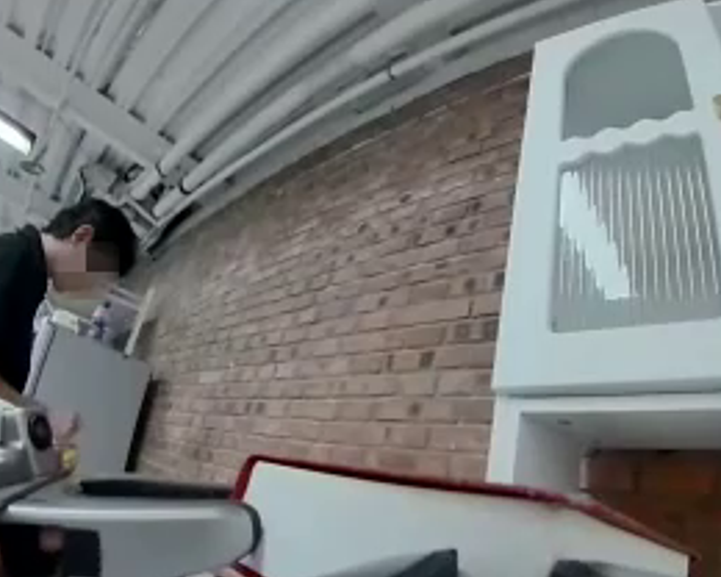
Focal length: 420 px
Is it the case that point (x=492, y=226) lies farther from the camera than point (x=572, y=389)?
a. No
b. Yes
b. Yes

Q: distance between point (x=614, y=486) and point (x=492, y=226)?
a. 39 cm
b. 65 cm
b. 65 cm

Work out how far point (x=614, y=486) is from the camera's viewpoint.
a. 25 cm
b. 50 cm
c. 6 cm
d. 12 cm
b. 50 cm

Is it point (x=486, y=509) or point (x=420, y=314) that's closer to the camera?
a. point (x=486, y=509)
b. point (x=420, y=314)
a. point (x=486, y=509)

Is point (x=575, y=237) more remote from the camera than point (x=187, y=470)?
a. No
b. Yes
a. No

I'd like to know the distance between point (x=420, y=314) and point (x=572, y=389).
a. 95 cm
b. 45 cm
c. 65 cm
c. 65 cm

